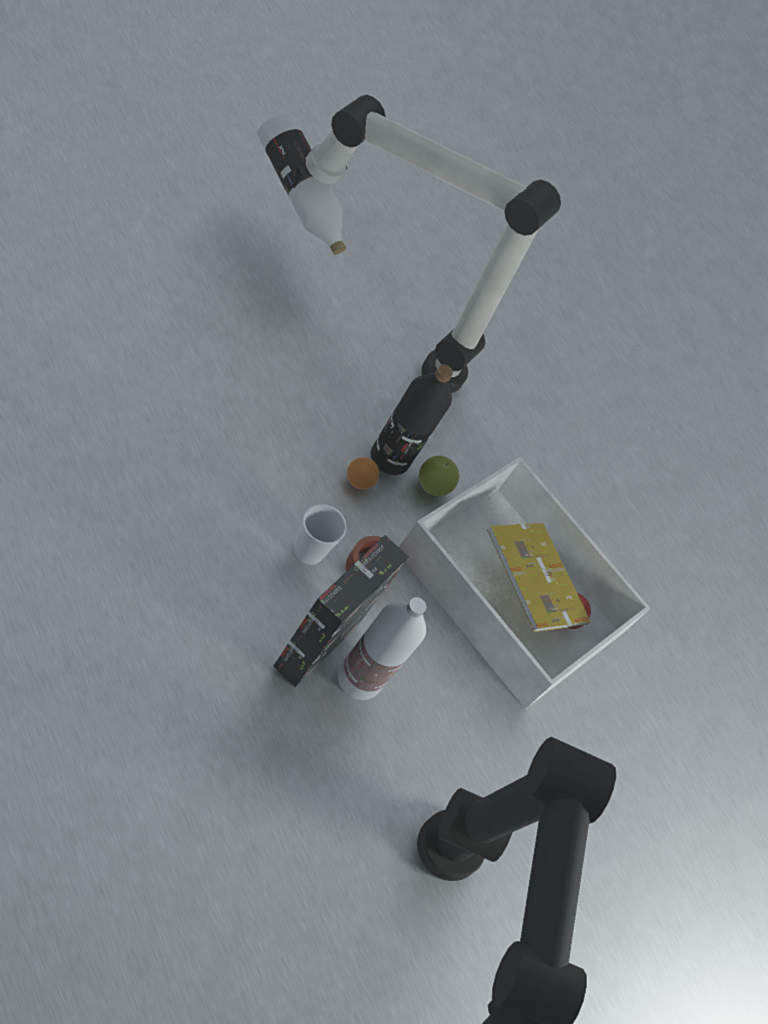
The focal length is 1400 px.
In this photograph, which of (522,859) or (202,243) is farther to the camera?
(202,243)

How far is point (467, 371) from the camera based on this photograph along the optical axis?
9.906 feet

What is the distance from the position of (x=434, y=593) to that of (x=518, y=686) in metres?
0.244

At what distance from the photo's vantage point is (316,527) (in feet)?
8.812

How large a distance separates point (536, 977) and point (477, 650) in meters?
0.897

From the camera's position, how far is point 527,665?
8.595 feet

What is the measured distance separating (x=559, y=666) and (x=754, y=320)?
119.5cm

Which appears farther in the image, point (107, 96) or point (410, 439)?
point (107, 96)

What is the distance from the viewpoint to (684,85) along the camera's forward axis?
384.6cm

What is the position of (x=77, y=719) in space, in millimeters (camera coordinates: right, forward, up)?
(-522, 2383, -354)

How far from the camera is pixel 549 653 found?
276.6 centimetres

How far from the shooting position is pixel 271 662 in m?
2.558

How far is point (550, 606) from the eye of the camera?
8.815ft

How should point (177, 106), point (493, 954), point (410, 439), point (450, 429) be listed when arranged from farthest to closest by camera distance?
point (177, 106), point (450, 429), point (410, 439), point (493, 954)

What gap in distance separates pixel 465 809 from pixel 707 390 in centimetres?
137.6

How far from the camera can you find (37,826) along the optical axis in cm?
227.2

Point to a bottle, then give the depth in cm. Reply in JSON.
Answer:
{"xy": [383, 649], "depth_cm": 241.3}

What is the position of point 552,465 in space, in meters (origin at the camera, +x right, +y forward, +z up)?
(0.363, 3.013, 0.100)
